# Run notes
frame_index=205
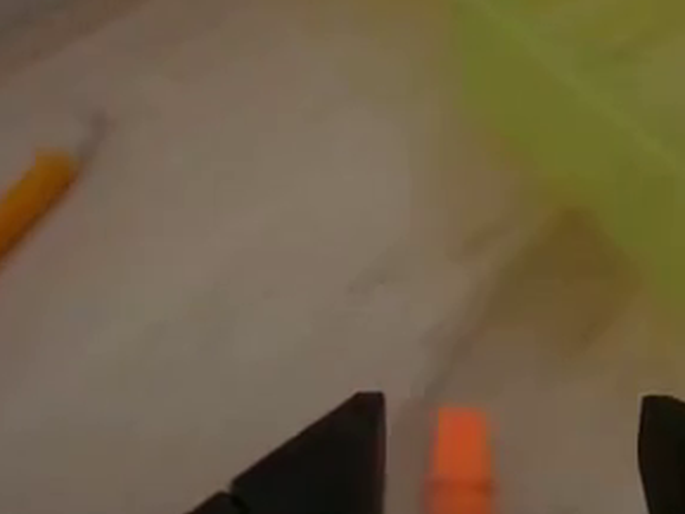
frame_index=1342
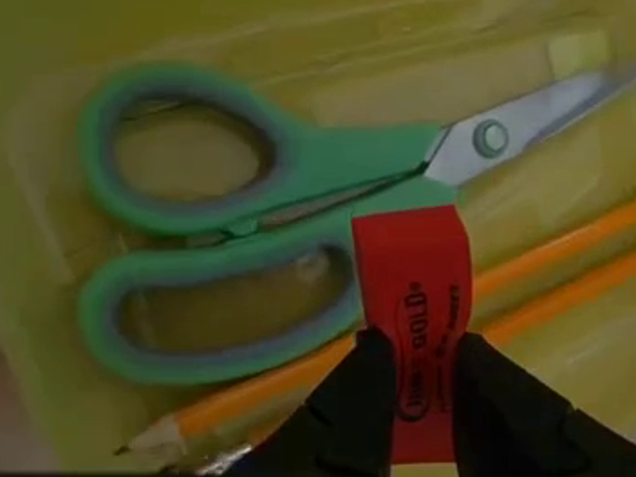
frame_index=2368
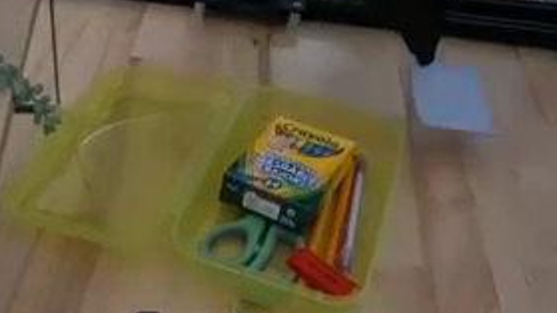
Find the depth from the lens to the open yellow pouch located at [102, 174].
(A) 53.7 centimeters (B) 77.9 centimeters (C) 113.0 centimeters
(A) 53.7 centimeters
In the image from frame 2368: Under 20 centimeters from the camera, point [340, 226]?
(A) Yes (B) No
(B) No
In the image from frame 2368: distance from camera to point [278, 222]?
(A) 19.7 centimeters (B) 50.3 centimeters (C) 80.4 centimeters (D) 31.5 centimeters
(B) 50.3 centimeters
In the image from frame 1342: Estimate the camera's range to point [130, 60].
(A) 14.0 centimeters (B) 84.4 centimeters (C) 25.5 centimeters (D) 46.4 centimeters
(A) 14.0 centimeters
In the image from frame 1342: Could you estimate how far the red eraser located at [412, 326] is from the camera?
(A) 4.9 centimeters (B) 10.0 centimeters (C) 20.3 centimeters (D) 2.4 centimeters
(B) 10.0 centimeters
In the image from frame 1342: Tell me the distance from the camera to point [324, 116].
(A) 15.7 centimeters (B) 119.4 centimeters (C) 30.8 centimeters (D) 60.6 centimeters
(A) 15.7 centimeters
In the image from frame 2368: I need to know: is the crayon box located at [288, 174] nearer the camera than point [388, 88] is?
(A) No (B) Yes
(B) Yes
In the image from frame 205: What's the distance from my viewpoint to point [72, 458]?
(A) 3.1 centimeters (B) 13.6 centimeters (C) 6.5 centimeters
(B) 13.6 centimeters
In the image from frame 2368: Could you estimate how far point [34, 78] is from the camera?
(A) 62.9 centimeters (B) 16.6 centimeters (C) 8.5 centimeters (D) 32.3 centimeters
(A) 62.9 centimeters
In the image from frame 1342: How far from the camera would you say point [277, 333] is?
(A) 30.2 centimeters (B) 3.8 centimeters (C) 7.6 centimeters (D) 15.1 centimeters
(D) 15.1 centimeters
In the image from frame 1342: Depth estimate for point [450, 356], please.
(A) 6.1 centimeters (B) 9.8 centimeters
(B) 9.8 centimeters
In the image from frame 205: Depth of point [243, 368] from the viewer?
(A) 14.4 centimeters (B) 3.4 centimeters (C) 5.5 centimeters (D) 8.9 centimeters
(A) 14.4 centimeters
